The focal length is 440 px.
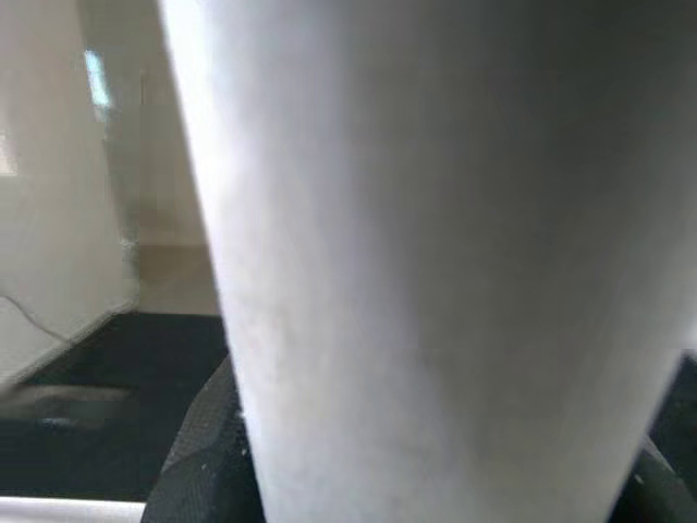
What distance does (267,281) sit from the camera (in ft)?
0.17

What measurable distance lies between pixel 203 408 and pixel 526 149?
57 millimetres

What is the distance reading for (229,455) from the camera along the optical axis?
2.44 inches

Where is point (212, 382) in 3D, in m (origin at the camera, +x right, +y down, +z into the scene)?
(-0.022, 0.020, 0.071)

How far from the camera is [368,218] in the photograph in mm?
45

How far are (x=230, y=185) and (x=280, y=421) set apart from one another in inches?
1.25

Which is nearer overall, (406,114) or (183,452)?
(406,114)

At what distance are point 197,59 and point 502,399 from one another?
5.0 cm

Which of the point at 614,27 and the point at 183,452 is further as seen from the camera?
the point at 183,452

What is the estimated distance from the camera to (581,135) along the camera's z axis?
0.137 ft

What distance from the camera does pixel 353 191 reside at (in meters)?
0.04

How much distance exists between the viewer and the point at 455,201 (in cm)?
4.4

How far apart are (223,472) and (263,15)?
0.06m

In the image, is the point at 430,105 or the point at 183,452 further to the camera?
the point at 183,452

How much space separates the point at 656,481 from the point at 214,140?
0.243ft

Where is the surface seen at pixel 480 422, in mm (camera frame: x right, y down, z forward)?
(16, 20, 53)

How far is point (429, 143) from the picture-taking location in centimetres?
4.2

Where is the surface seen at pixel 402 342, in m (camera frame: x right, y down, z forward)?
(0.006, 0.010, 0.049)

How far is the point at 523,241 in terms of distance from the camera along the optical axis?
0.04 m

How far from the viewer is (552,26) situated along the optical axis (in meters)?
0.04

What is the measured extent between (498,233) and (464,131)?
0.01 meters
